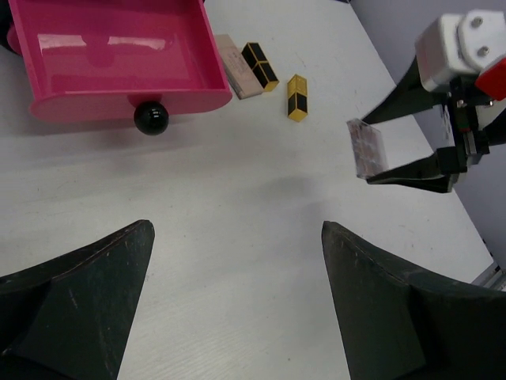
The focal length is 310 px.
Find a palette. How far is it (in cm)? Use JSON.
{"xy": [368, 147], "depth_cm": 34.9}
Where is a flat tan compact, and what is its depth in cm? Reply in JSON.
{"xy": [238, 65], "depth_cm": 45.2}
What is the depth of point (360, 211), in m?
0.477
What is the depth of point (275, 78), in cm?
46.3
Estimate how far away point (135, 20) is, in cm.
30.9
